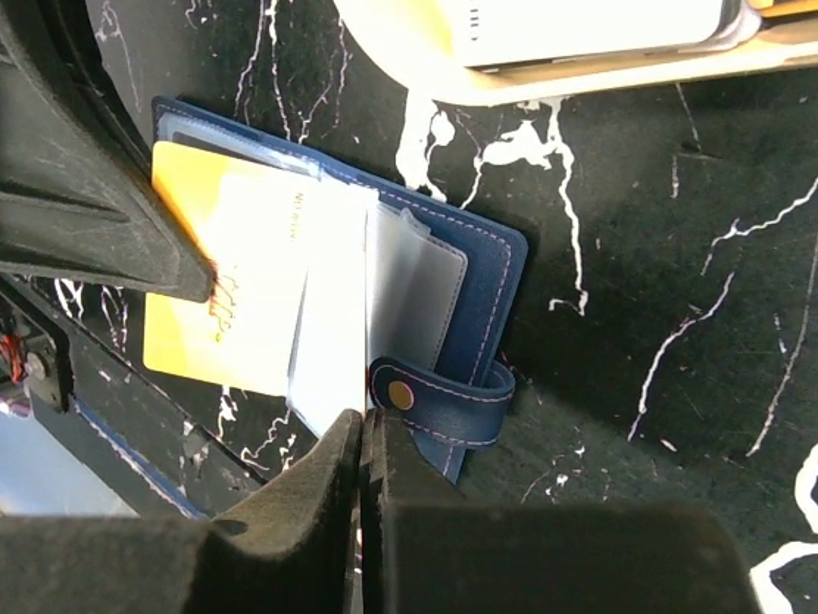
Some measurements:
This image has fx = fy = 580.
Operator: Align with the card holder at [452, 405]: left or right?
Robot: right
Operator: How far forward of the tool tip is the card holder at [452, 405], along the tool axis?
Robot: 14 mm
